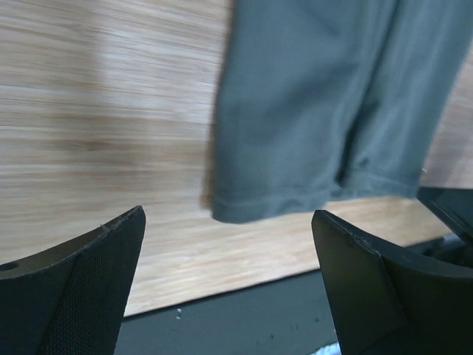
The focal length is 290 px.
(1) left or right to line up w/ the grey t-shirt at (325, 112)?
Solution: Right.
